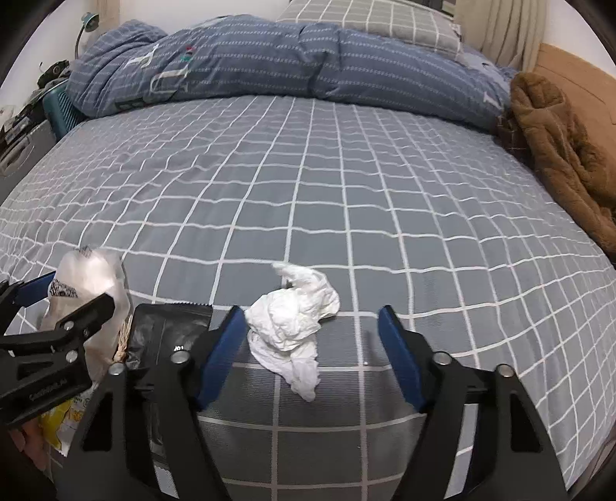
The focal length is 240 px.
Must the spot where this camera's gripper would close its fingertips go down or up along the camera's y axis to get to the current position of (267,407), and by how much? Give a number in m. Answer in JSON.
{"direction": "down", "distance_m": 0.052}

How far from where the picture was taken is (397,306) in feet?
0.53

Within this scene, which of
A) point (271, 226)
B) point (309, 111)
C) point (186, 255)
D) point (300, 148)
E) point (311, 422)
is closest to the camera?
point (311, 422)

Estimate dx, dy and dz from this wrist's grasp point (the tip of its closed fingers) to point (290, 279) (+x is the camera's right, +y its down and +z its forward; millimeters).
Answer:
(-14, -21, 0)

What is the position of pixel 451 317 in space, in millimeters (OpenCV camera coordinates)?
(108, 52, 158)

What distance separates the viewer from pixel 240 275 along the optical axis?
16.6 centimetres

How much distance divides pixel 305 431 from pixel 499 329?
17.6 centimetres

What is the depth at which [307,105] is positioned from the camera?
0.48 metres

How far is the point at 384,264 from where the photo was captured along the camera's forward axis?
0.604 ft

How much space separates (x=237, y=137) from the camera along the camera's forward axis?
33.7 centimetres

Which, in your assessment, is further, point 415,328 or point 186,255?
point 186,255

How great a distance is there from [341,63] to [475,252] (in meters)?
0.53

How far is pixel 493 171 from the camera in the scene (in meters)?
0.37

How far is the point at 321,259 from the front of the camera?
0.594 feet

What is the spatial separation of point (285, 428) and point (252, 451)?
0.03 m

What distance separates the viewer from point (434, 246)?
203 mm

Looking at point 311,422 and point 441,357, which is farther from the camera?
point 311,422

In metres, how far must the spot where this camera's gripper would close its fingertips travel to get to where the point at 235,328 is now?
0.05

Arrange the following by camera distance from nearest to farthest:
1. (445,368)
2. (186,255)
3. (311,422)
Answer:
(445,368) → (311,422) → (186,255)

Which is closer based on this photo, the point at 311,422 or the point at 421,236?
the point at 311,422

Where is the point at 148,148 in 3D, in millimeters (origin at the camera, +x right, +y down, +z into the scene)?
(-290, -181, 314)

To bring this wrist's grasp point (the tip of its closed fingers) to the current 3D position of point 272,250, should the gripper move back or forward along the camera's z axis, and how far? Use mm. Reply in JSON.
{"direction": "forward", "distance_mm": 53}

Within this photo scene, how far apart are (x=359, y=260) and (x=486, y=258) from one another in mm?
146

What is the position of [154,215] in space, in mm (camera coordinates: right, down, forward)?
(-162, -37, 201)

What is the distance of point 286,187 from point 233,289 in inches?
5.12

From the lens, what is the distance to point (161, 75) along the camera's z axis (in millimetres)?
432

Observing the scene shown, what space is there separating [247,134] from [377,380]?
0.38 m
